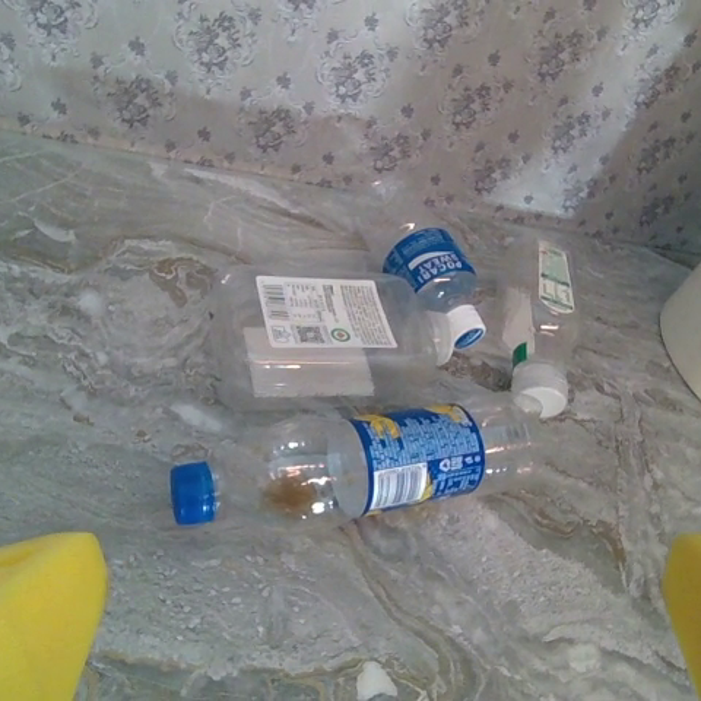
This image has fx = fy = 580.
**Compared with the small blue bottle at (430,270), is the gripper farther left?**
Yes.

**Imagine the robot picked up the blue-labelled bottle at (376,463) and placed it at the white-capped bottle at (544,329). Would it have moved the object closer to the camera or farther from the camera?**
Farther.

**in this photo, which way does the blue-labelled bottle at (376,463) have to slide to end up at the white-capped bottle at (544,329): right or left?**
Right.

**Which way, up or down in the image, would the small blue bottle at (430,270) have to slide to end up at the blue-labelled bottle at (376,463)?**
Down.

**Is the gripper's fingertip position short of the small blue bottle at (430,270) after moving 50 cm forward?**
No.

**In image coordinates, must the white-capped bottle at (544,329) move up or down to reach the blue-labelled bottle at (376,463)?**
Down.

